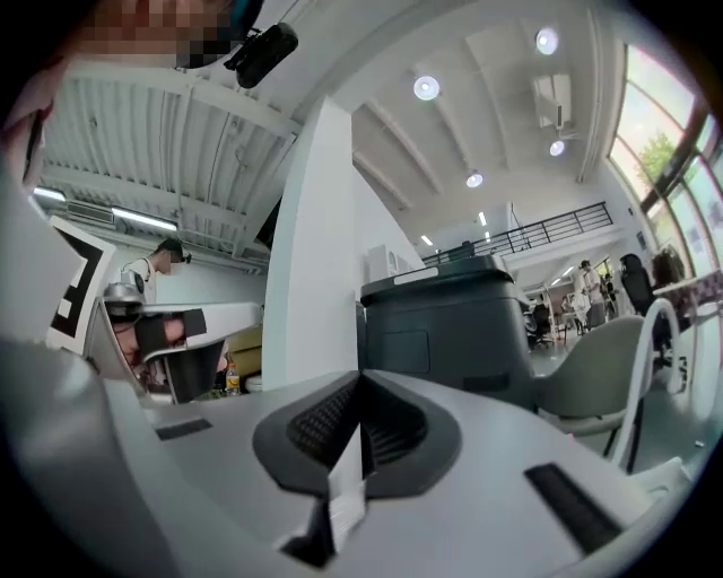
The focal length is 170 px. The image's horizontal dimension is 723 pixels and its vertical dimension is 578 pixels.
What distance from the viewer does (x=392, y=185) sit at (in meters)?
4.974

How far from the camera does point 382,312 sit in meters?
0.565

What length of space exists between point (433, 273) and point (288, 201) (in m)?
0.548

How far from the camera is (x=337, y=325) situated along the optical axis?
19.24 inches

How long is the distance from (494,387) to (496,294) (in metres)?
0.235

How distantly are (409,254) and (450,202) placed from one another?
12.151 ft

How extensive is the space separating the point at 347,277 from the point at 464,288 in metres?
0.356

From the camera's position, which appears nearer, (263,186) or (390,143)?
(263,186)

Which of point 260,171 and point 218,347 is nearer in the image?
point 218,347

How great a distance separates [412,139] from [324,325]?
17.247 feet

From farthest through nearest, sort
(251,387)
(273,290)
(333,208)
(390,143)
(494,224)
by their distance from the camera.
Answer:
(494,224), (390,143), (251,387), (333,208), (273,290)

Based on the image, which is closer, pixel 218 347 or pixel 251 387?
pixel 218 347

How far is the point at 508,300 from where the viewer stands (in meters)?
0.363

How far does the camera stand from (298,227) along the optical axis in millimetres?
453

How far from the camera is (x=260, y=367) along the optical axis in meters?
1.352

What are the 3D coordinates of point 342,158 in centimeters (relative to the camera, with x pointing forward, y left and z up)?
(70.1, 9.2, 61.4)

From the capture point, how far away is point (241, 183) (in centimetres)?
166.0

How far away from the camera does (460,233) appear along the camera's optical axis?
5.250 metres

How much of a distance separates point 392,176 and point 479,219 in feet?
10.402

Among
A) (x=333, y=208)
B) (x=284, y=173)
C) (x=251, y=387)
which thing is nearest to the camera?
(x=333, y=208)

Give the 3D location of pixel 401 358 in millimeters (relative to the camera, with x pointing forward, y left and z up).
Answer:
(482, -118, -214)

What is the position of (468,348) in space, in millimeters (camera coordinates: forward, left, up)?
(377, -267, -155)

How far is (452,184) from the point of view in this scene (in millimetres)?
4831
